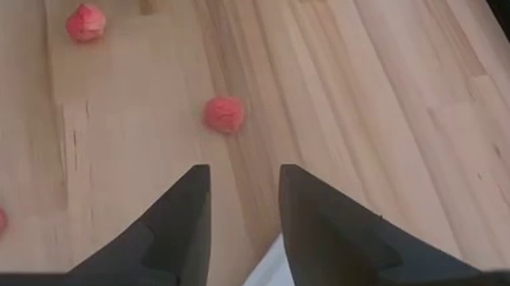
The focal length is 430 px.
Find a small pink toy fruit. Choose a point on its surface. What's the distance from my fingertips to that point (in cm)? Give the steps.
Where the fingertips would meet: pixel (251, 178), depth ≈ 10.9 cm
Small pink toy fruit: pixel (88, 21), depth ≈ 30.4 cm
Forward = object depth − fingertip depth = 30.4 − 10.9 = 19.5 cm
Right of the fingertips ≈ -9.6 cm
Down from the fingertips ≈ -7.7 cm
Straight-line distance = √(forward² + right² + down²) = √(19.5² + (-9.6)² + (-7.7)²) = 23.1 cm
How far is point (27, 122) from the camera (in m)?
0.291
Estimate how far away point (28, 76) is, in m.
0.304
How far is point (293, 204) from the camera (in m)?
0.092
